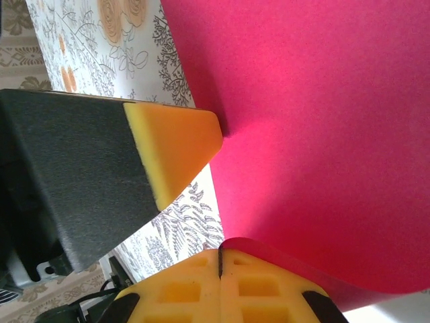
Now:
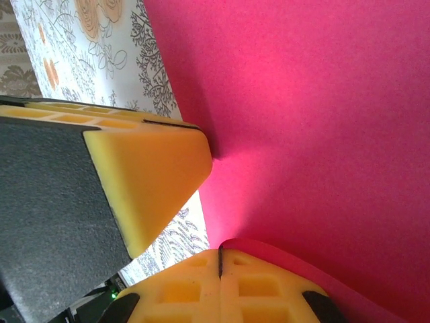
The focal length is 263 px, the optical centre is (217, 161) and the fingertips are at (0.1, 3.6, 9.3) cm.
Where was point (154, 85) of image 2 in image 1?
[173, 79]
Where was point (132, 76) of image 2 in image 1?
[152, 73]
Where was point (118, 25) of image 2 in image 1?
[141, 28]
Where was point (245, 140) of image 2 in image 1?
[251, 118]
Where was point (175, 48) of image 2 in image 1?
[189, 44]
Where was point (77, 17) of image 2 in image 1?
[100, 25]
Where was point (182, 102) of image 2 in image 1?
[195, 91]
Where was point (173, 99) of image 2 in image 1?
[189, 89]
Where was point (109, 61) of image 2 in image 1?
[130, 62]
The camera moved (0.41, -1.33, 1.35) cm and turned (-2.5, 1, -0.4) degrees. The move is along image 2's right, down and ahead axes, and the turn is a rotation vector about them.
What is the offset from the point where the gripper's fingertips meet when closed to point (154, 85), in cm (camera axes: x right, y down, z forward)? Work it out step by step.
Match in image 1: (173, 79)
Lens distortion: small
Without the rotation = (173, 79) rotated by (2.5, -1, 0.4) degrees = (168, 66)
Shift in y = 66 - 85 = -19 px
Pixels from centre = 66 - 161 = -95 px
Depth = (focal length · move down - pixels from centre · move ahead) / shift = (263 · (-1.33) - (-95) · 1.35) / (-19) = (-349.79 - (-128.25)) / (-19) = -221.54 / (-19) = 11.7 cm
Right of the camera = (x - centre x) · depth / focal length = (154 - 217) · 11.7 / 263 = -2.8 cm
Down from the camera = (y - centre y) · depth / focal length = (85 - 161) · 11.7 / 263 = -3.4 cm
From the fingertips = (right, down, depth) - fingertips = (-2.8, -3.4, 11.7) - (0.1, 3.6, 9.3) = (-2.9, -7.0, 2.4) cm
Between the fingers? no
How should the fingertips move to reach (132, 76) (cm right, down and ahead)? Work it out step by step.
Match in image 1: (152, 73)
Lens distortion: small
Without the rotation = (152, 73) rotated by (2.5, -1, 0.4) degrees = (147, 59)
Shift in y = 59 - 76 = -17 px
Pixels from centre = 59 - 161 = -102 px
Depth = (focal length · move down - pixels from centre · move ahead) / shift = (263 · (-1.33) - (-102) · 1.35) / (-17) = (-349.79 - (-137.7)) / (-17) = -212.09 / (-17) = 12.5 cm
Right of the camera = (x - centre x) · depth / focal length = (132 - 217) · 12.5 / 263 = -4.0 cm
Down from the camera = (y - centre y) · depth / focal length = (76 - 161) · 12.5 / 263 = -4.0 cm
From the fingertips = (right, down, depth) - fingertips = (-4.0, -4.0, 12.5) - (0.1, 3.6, 9.3) = (-4.1, -7.6, 3.2) cm
Between the fingers? no
